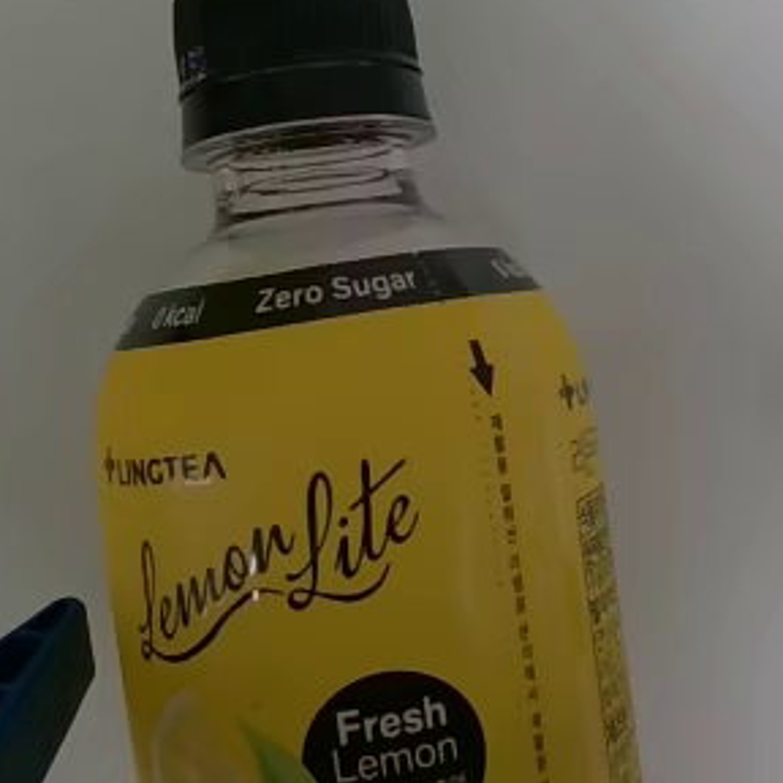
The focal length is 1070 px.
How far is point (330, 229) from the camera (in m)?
0.122
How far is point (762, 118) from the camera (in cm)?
17.7
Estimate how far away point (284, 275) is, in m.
0.117
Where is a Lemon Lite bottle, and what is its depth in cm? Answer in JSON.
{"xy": [354, 515], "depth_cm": 10.9}
